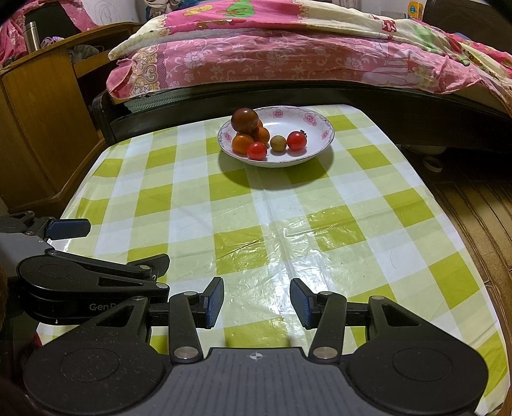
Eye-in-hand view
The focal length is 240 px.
| the dark brown-red fruit at (244, 120) physical width (cm) | 4.1 |
